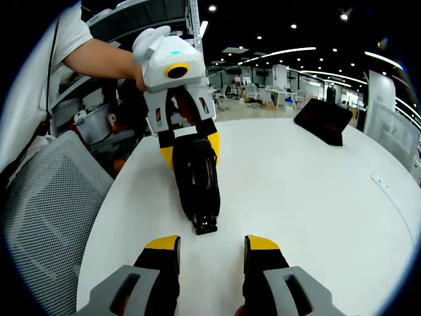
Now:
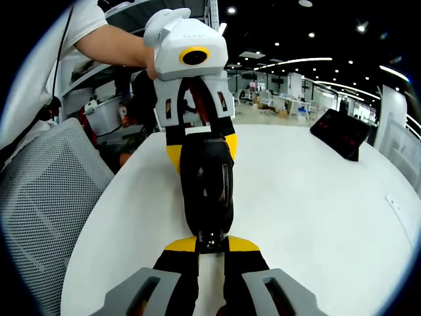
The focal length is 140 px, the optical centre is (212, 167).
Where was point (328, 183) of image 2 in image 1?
[311, 168]
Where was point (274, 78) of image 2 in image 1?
[259, 71]
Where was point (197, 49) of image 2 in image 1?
[179, 66]
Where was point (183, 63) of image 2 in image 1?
[168, 77]
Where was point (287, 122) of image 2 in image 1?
[275, 113]
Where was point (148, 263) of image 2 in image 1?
hidden
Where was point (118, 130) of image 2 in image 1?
[109, 137]
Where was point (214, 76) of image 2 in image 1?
[195, 84]
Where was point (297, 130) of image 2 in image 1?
[281, 122]
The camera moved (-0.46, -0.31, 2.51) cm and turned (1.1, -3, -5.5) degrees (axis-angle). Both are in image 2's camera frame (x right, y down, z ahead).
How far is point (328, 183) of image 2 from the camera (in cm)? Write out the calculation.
Same point in image 1: (311, 168)
Lens distortion: too large to triangulate
Estimated depth ≈ 18.2 cm
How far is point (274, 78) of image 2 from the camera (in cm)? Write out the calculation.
Same point in image 1: (259, 71)
Lens distortion: too large to triangulate
Estimated depth ≈ 426.5 cm
